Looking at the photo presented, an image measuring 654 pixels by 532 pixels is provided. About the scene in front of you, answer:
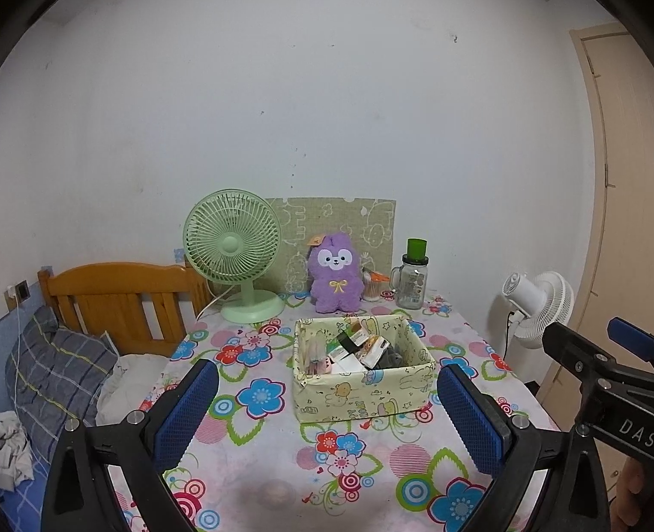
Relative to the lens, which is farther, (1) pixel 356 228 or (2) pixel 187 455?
(1) pixel 356 228

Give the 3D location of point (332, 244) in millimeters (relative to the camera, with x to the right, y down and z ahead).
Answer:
(15, -59, 723)

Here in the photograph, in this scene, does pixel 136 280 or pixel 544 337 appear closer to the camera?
pixel 544 337

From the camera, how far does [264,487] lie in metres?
0.23

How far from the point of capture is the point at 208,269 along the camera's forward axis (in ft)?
1.76

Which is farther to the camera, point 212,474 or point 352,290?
point 352,290

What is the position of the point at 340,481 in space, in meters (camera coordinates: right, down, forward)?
(0.017, 0.261, 0.242)

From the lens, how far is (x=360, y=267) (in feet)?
2.62

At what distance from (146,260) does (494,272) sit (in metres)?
1.22

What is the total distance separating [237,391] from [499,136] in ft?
3.43

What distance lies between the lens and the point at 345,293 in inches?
26.23

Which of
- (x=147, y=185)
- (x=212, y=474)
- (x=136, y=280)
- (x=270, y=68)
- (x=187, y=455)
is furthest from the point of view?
(x=136, y=280)

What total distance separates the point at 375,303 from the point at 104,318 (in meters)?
1.00

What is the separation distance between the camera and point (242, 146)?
663 mm

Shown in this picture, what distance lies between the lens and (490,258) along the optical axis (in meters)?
0.82

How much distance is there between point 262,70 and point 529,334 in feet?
3.82

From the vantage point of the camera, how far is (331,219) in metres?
0.75

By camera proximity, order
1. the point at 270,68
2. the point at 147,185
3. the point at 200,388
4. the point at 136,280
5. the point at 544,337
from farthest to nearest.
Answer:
the point at 136,280 → the point at 147,185 → the point at 270,68 → the point at 544,337 → the point at 200,388

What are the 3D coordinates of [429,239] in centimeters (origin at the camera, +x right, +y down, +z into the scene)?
(32.3, -8.6, 78.7)

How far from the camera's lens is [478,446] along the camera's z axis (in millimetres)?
63

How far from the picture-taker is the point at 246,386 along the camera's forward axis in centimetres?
40.9

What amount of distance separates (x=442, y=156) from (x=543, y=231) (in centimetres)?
56.2

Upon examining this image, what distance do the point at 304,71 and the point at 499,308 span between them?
3.545 feet
